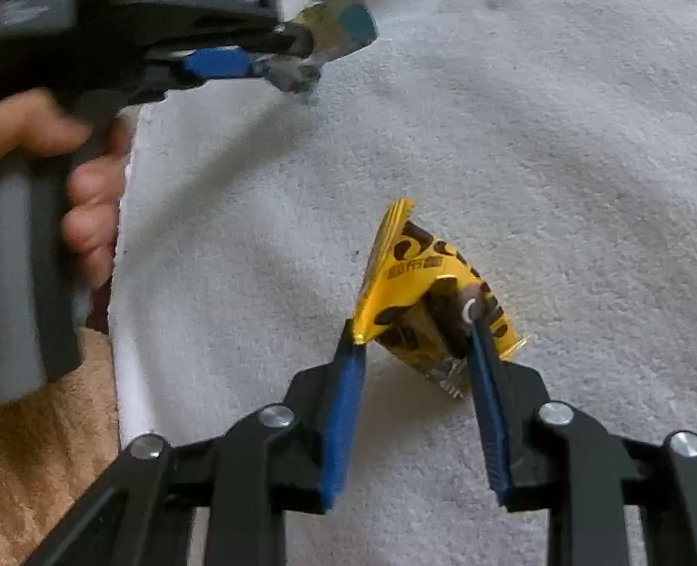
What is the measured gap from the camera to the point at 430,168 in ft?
0.608

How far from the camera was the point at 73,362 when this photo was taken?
5.22 inches

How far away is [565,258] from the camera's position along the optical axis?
5.47 inches

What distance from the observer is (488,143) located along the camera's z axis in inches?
6.83

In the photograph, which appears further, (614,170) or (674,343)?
(614,170)

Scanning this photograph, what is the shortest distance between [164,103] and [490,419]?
0.432 metres

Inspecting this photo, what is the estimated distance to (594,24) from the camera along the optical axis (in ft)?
0.533

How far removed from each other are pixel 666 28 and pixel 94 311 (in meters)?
0.405

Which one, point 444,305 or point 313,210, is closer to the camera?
point 444,305

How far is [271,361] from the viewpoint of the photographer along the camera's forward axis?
0.194 meters

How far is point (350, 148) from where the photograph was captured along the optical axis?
0.714 feet

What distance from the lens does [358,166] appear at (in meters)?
0.210

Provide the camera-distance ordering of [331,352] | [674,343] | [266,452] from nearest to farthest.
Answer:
[266,452] < [674,343] < [331,352]

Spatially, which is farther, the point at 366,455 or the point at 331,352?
the point at 331,352

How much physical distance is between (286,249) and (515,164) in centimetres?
11.4

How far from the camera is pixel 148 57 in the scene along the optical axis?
0.406 feet

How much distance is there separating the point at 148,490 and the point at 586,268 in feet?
0.461

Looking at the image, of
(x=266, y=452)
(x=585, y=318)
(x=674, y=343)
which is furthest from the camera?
(x=585, y=318)

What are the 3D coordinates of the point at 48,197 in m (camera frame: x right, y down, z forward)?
(-0.107, -0.025, 0.126)

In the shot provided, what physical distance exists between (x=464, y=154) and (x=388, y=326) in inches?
3.96

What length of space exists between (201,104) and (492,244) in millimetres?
292

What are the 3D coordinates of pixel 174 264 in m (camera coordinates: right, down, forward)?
(-0.111, -0.009, 0.264)

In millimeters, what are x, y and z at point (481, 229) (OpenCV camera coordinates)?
(51, -20, 162)
